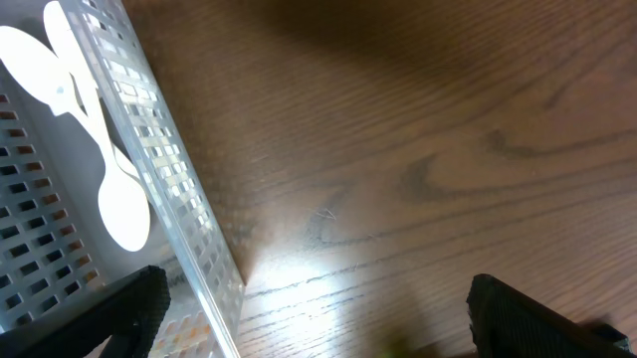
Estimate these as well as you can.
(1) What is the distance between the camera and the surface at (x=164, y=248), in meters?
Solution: 0.265 meters
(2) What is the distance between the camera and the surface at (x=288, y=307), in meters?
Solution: 0.283 meters
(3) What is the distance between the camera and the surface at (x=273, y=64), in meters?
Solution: 0.252 meters
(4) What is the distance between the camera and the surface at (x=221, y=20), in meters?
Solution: 0.247 meters
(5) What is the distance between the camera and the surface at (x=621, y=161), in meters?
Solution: 0.272 meters
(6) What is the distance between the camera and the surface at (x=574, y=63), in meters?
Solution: 0.259 meters
